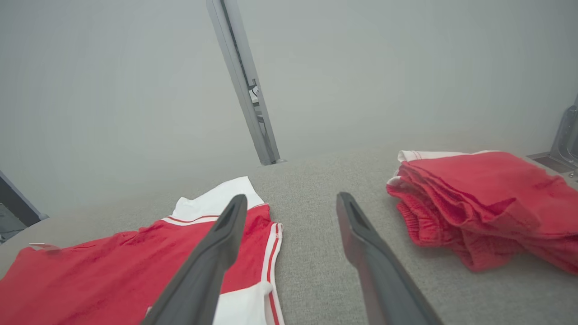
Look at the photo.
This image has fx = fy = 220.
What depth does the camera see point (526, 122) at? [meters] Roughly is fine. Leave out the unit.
0.66

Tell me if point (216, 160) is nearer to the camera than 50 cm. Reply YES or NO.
NO

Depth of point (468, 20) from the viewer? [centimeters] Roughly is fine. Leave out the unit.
54

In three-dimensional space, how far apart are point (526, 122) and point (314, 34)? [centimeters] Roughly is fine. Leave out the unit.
70

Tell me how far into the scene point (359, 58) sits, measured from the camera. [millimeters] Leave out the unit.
598

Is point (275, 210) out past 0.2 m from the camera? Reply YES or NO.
YES

